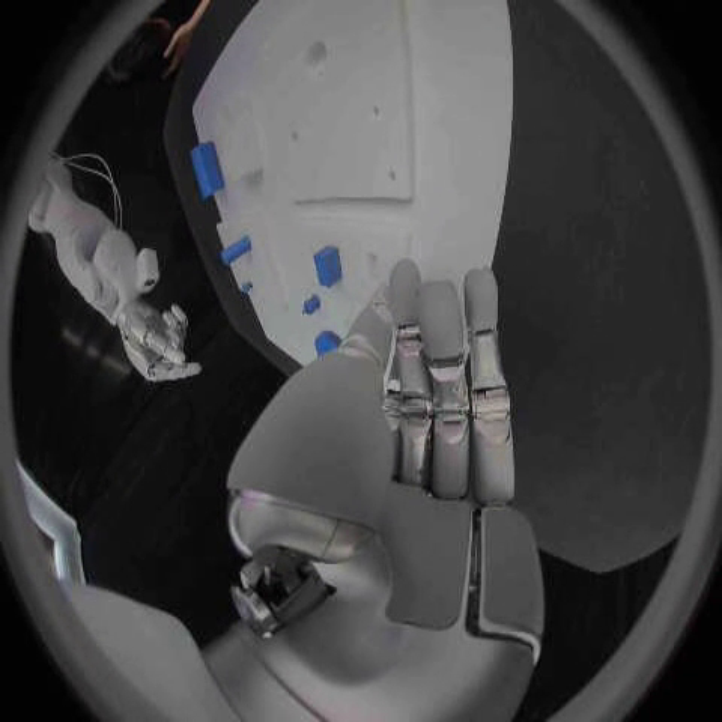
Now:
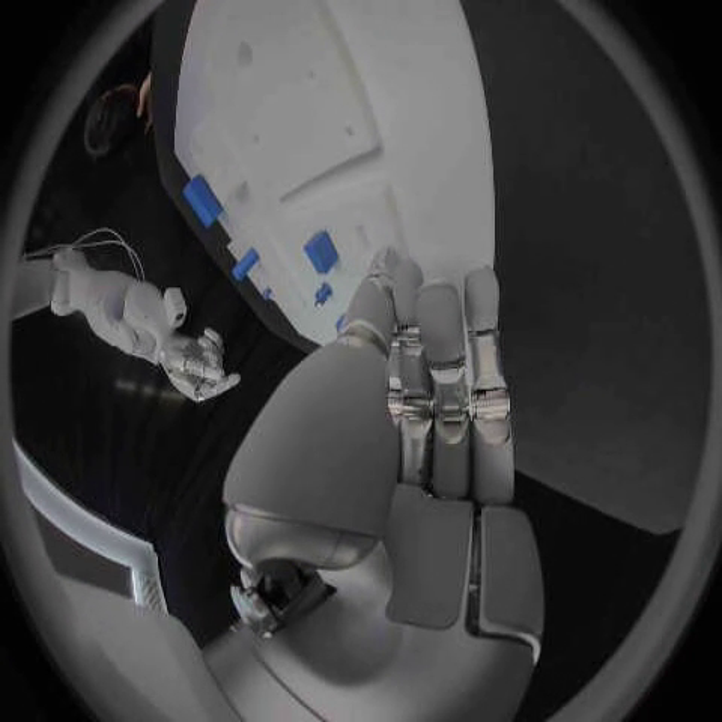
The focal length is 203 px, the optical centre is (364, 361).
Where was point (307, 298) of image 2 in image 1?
[291, 304]
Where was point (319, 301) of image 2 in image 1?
[306, 311]
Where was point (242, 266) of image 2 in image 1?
[231, 252]
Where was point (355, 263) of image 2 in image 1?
[357, 287]
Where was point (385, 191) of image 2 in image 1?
[406, 236]
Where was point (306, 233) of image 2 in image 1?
[314, 243]
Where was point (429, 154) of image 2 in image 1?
[450, 221]
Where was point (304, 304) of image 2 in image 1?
[286, 309]
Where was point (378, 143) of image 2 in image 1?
[412, 194]
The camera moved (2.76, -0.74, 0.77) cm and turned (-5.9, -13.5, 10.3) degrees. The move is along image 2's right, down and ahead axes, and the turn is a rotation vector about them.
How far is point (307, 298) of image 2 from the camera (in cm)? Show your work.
In image 1: (291, 304)
Lens distortion: too large to triangulate
Estimated depth: about 27.1 cm
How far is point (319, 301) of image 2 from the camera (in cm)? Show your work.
In image 1: (306, 311)
Lens distortion: too large to triangulate
Estimated depth: about 20.9 cm
